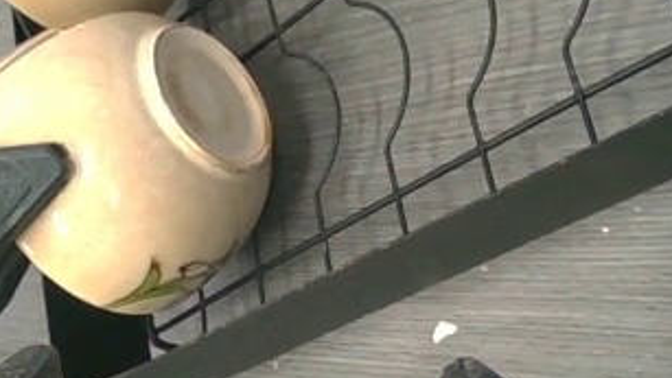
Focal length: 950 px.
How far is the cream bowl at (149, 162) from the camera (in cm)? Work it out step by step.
Actual size ~ 10.1 cm
Edge pixels: (74, 27), (196, 288)
Size in pixels = sqrt((196 - 74)**2 + (288 - 27)**2) = 288 px
Distance from the camera = focal length * actual size / size in pixels = 950 * 10.1 / 288 = 33.3 cm
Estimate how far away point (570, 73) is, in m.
0.292
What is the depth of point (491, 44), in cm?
31.2
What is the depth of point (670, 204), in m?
0.284
